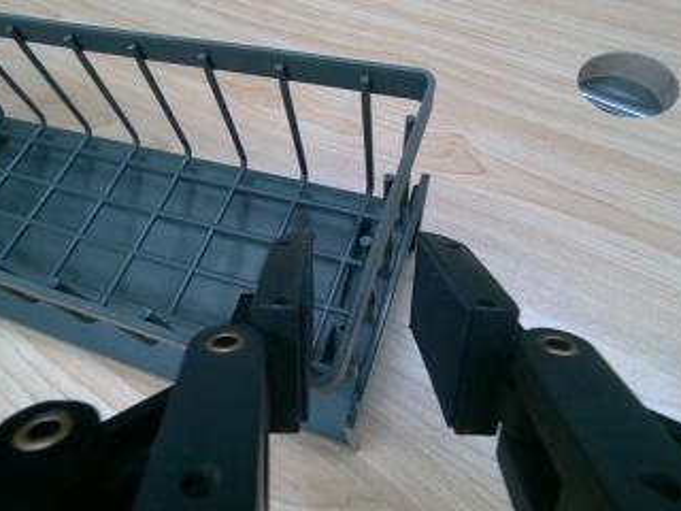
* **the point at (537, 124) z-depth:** 246 mm
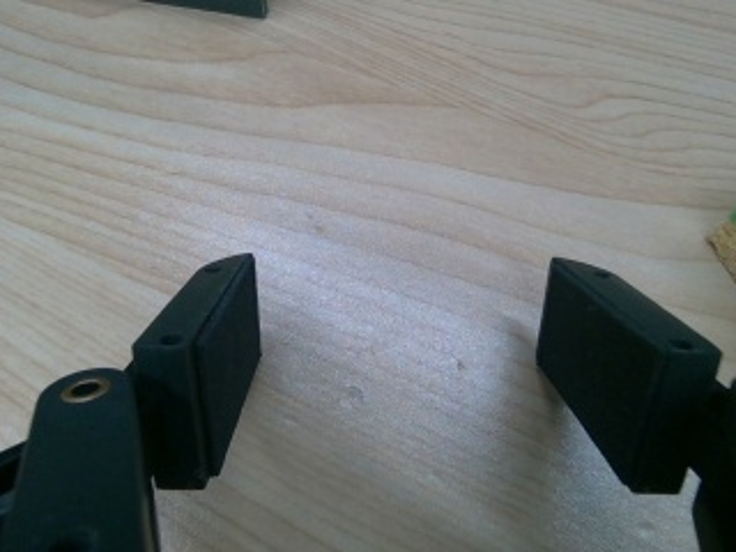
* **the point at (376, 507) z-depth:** 94 mm
